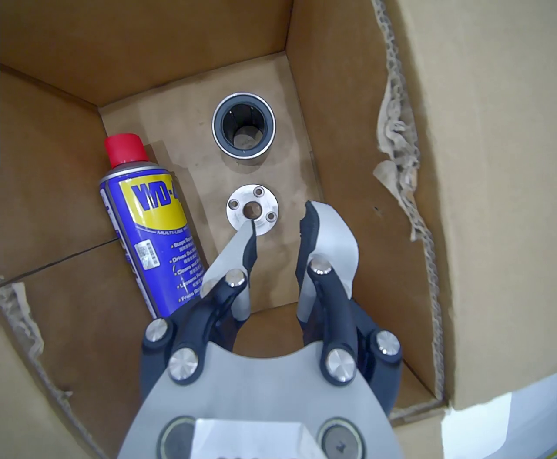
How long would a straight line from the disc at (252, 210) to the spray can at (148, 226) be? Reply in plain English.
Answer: The vector from the disc at (252, 210) to the spray can at (148, 226) has a length of 3.9 inches.
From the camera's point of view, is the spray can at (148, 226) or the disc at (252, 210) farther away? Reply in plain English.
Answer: Of the disc at (252, 210) and the spray can at (148, 226), the one sitting further away is the disc.
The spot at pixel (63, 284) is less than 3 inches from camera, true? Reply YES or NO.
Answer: NO
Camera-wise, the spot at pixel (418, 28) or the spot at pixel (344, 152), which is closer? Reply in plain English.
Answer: Looking at the spot at pixel (418, 28) and the spot at pixel (344, 152), what sits nearer the lens is the spot at pixel (418, 28).
